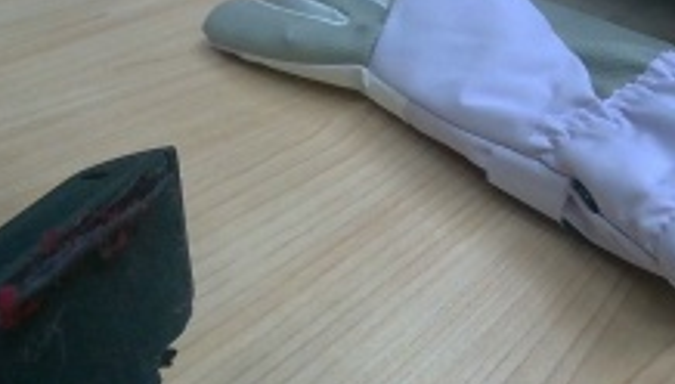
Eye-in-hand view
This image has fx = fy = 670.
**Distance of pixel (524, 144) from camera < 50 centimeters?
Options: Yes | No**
Yes

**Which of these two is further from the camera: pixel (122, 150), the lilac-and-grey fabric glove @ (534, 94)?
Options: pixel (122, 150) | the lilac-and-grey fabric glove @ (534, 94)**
pixel (122, 150)

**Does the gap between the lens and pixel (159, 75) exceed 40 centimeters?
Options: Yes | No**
No

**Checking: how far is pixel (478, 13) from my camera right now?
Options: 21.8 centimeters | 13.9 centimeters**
21.8 centimeters

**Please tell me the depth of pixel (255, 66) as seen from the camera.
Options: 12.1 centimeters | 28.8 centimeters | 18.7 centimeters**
28.8 centimeters

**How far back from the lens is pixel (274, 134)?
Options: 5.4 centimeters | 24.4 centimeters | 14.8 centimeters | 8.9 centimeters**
24.4 centimeters

